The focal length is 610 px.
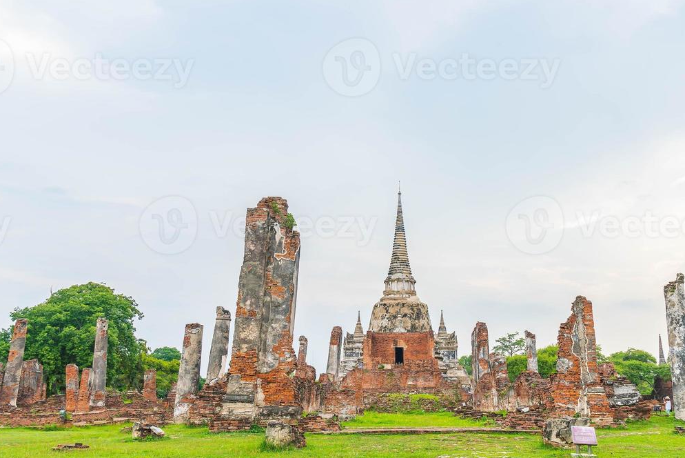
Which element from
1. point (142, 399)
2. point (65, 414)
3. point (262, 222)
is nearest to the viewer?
point (262, 222)

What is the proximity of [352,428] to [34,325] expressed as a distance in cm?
2724

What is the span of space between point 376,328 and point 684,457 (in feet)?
128

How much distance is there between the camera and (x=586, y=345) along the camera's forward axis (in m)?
18.7

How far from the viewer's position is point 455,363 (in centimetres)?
4896

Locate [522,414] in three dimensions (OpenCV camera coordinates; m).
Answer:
(5.47, 5.65, 17.89)

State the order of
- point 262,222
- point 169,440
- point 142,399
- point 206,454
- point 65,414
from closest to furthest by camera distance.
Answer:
point 206,454, point 169,440, point 262,222, point 65,414, point 142,399

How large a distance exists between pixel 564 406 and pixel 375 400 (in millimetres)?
17473

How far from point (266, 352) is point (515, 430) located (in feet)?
23.1

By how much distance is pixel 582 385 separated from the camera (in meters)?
17.0

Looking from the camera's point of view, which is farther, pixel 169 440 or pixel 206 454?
pixel 169 440

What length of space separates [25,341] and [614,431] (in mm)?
27875

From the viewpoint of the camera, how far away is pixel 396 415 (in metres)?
27.8

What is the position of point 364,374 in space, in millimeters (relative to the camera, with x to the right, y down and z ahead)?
(1619, 10207, 41985)

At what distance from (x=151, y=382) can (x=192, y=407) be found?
470 inches

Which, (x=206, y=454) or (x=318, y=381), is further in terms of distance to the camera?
(x=318, y=381)

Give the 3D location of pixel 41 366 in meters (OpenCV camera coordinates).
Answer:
(-16.88, 7.83, 35.75)

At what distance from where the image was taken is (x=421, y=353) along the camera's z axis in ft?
154

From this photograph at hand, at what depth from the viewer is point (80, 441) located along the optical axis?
13851 millimetres

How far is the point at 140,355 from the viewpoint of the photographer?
41.8 meters

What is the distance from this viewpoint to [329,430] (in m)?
15.2

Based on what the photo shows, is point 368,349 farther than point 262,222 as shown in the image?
Yes

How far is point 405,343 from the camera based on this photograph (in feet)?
155
